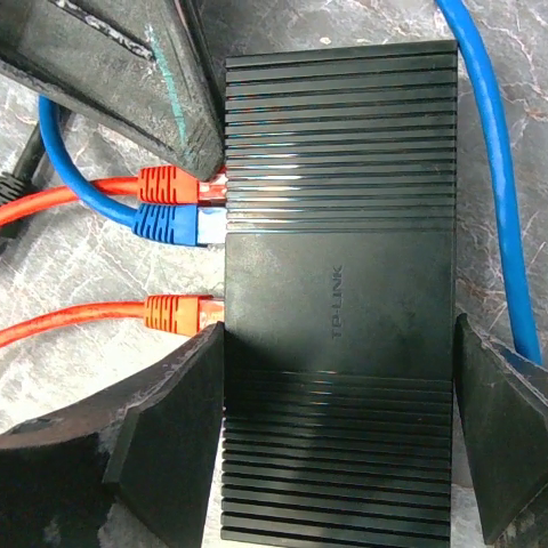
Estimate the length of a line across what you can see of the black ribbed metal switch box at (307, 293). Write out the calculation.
Actual size ~ 6.2 cm
Edge pixels: (226, 292), (453, 295)
Size in pixels = sqrt((453 - 226)**2 + (295 - 292)**2) = 227 px
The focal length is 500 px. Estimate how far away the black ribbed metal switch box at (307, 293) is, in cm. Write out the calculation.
Depth = focal length * actual size / size in pixels = 500 * 6.2 / 227 = 13.7 cm
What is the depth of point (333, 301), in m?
0.134
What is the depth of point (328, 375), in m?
0.135
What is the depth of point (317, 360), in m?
0.136
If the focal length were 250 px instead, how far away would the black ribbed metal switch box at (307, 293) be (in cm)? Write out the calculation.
Depth = focal length * actual size / size in pixels = 250 * 6.2 / 227 = 6.8 cm
